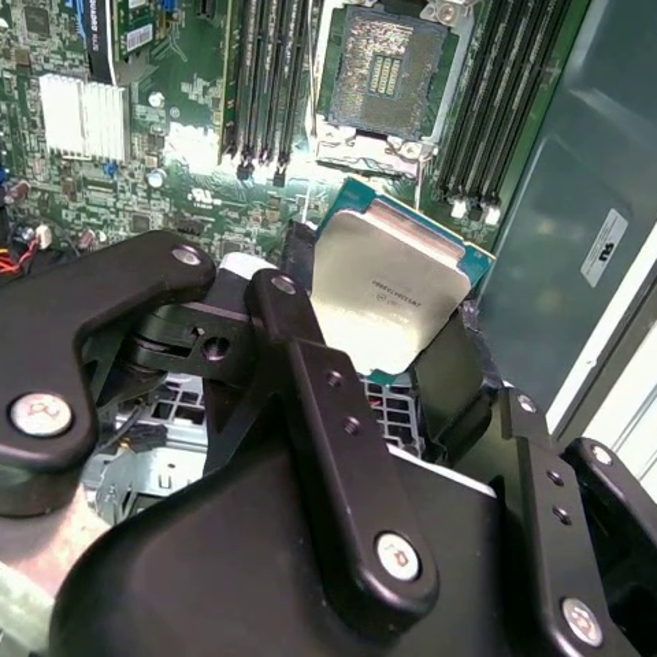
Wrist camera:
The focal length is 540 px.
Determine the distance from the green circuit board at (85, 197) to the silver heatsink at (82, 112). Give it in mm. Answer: 55
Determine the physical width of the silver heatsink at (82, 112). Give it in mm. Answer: 48
